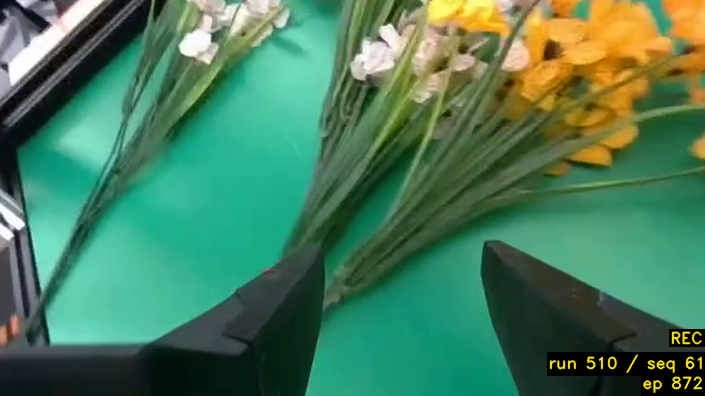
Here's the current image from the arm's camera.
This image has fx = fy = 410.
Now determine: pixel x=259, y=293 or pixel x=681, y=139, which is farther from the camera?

Pixel x=681, y=139

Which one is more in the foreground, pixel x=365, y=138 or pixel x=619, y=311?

Pixel x=619, y=311

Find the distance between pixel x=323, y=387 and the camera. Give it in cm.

18.4 centimetres

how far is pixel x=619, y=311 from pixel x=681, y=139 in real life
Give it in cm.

14.2 centimetres

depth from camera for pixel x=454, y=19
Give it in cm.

17.8 centimetres

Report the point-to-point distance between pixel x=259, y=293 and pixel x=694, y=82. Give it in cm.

19.5 centimetres

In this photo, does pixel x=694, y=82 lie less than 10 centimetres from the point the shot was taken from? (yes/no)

No

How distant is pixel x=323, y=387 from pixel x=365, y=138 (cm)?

12.2 centimetres

